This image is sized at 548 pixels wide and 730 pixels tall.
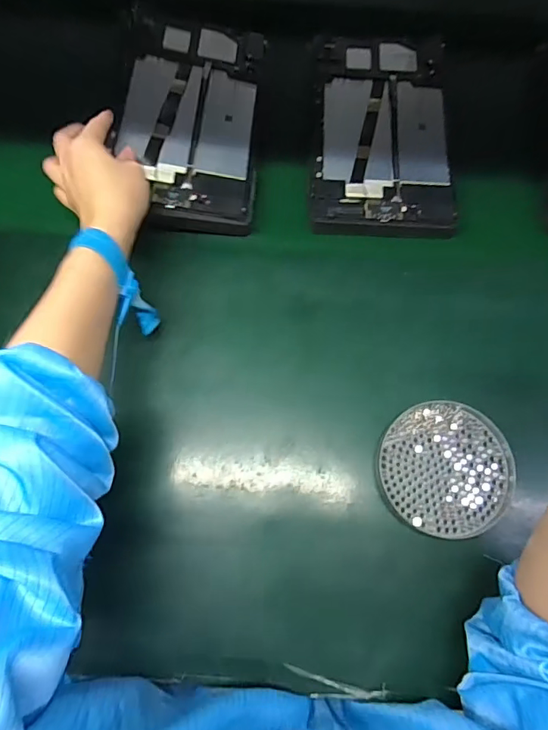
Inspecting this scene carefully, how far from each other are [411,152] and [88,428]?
425 mm

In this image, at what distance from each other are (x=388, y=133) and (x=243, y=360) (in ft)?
0.960

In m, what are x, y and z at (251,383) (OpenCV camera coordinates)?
(-0.022, 0.017, 0.449)

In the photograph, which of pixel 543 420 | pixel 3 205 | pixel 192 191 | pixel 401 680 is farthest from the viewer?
pixel 3 205

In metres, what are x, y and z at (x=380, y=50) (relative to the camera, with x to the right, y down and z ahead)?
(0.122, -0.358, 0.540)

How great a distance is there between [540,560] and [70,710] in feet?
0.929

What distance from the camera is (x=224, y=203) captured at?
479mm

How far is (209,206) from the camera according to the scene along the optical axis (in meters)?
0.477

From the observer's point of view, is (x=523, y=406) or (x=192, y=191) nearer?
(x=523, y=406)

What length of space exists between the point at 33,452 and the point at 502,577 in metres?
0.320

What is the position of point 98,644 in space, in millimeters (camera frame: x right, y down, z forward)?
(-145, 231, 391)

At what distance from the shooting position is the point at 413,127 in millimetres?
511

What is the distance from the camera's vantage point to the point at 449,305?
1.569 feet

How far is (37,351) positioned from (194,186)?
26.5 centimetres

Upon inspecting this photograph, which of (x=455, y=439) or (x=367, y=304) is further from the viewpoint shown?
(x=367, y=304)

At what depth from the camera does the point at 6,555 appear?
0.739 feet

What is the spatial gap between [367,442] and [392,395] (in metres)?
0.054

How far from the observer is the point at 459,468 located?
417mm

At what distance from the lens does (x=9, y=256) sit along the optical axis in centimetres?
60.7

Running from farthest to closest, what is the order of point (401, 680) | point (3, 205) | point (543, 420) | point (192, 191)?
point (3, 205) → point (192, 191) → point (543, 420) → point (401, 680)

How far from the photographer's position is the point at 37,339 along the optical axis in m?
0.318

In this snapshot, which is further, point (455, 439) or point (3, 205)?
point (3, 205)

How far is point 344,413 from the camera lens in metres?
0.444
